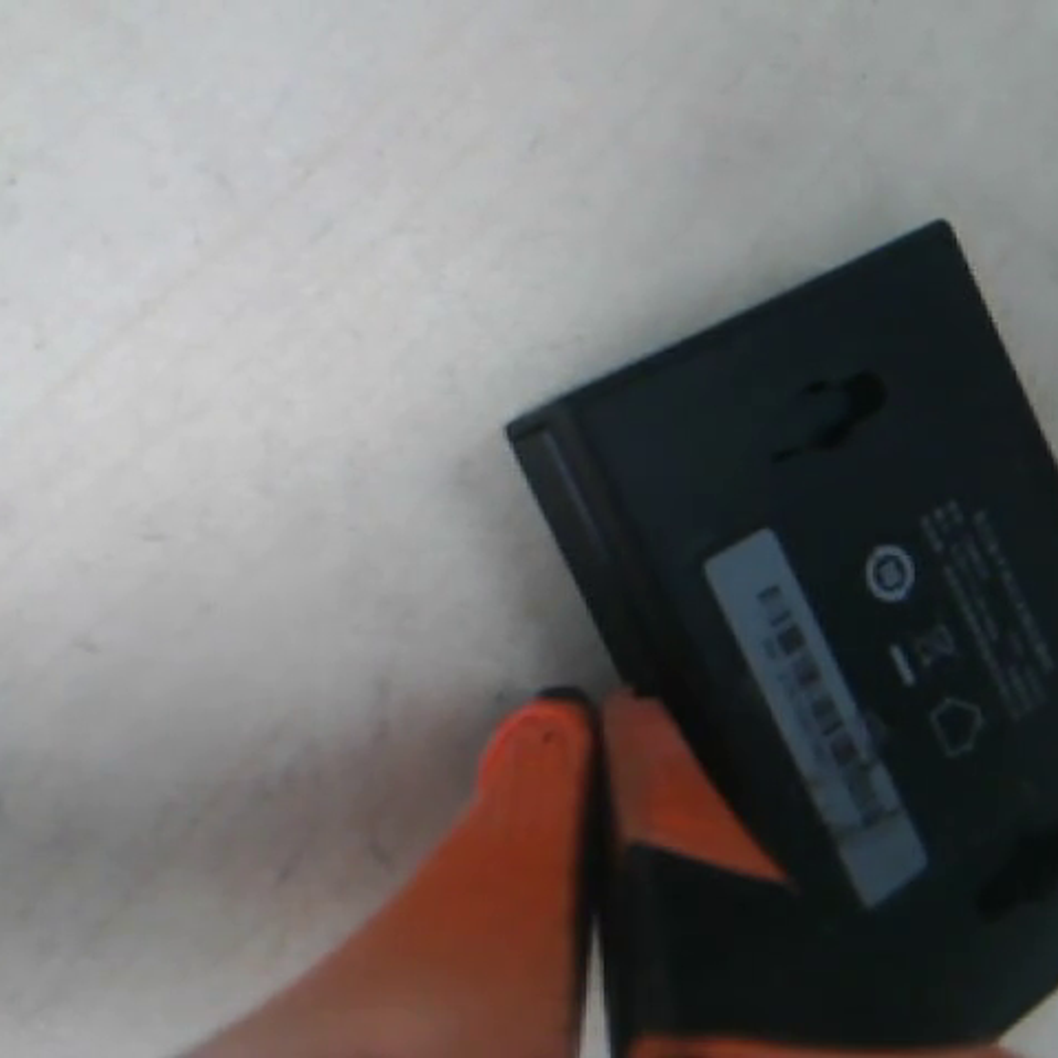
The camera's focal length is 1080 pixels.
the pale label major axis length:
4 centimeters.
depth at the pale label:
11 centimeters.
